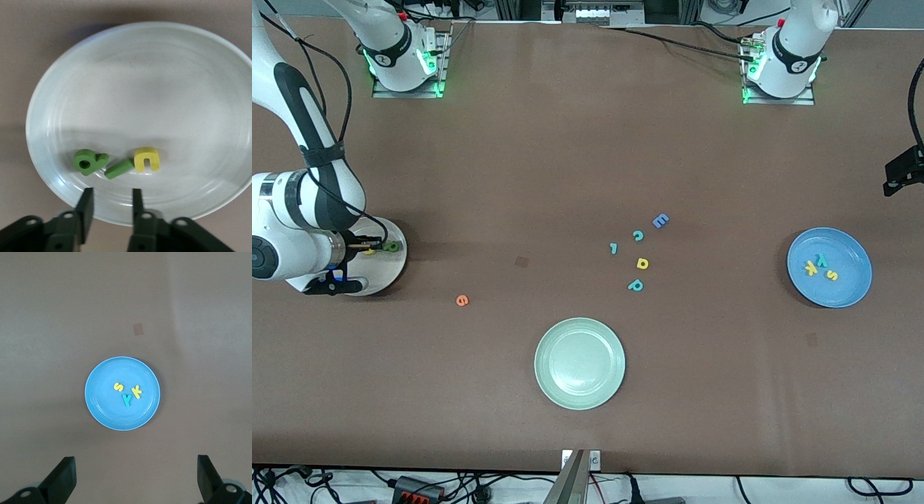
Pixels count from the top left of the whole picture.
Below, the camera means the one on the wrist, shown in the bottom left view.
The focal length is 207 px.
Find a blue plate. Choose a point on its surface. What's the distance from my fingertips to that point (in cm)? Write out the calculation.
Where the fingertips would meet: pixel (137, 459), depth: about 16.4 cm
Blue plate: pixel (98, 406), depth: about 55.7 cm
Forward = object depth - fingertip depth = 55.7 - 16.4 = 39.3 cm
Right of the fingertips: about -13.0 cm
Down from the fingertips: about 0.4 cm
Total distance = sqrt(forward^2 + right^2 + down^2) = sqrt(39.3^2 + (-13.0)^2 + 0.4^2) = 41.4 cm
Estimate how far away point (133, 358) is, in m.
0.531
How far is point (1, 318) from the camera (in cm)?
54.0
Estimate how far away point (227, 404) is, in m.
0.573
